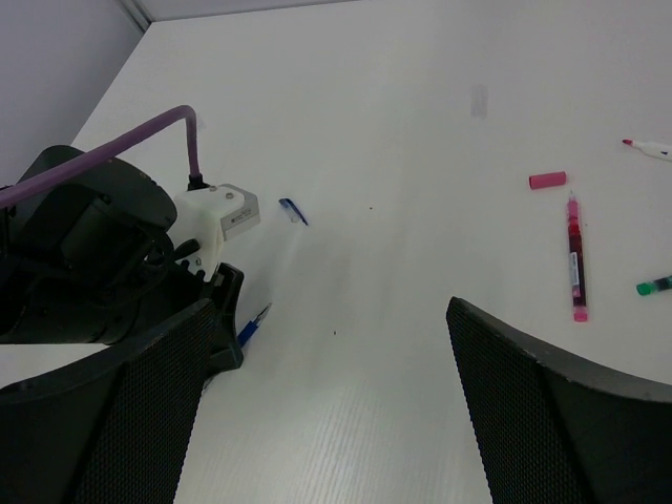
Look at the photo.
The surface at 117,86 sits 70.2 cm from the camera.
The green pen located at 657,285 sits 31.7 cm from the camera.
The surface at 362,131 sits 48.7 cm from the camera.
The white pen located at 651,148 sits 37.0 cm from the camera.
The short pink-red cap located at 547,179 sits 38.3 cm from the camera.
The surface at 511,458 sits 9.8 cm from the camera.
